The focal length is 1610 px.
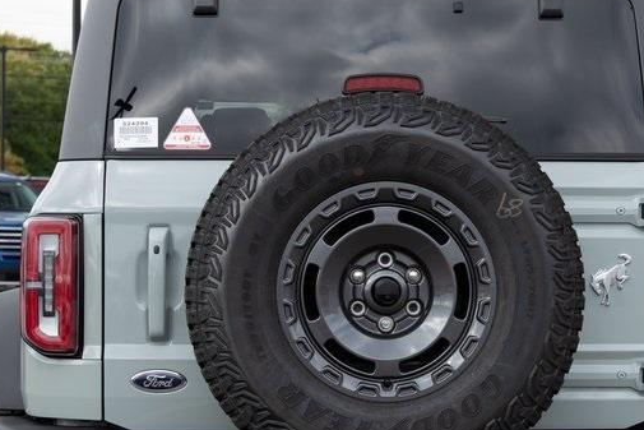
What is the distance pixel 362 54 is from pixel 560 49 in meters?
0.54

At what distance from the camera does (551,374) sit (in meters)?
3.77

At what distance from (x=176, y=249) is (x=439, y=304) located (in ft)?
2.45

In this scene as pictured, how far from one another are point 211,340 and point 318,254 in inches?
12.8

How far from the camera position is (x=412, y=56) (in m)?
4.34

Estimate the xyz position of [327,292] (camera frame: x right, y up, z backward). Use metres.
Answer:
(0.01, -0.19, -3.82)

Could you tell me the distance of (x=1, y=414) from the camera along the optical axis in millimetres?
4413

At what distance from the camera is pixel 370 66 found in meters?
4.32

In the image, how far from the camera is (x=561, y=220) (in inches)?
151

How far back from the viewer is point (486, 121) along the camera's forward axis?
3.90 meters

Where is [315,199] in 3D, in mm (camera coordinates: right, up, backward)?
(-15, 36, -3799)

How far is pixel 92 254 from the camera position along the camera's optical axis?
419 cm

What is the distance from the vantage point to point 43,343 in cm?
419

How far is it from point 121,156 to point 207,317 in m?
0.65

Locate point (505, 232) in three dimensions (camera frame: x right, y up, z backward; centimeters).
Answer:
(43, -4, -378)

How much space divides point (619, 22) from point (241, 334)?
1.43 meters

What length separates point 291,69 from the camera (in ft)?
14.2

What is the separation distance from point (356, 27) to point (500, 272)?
92cm
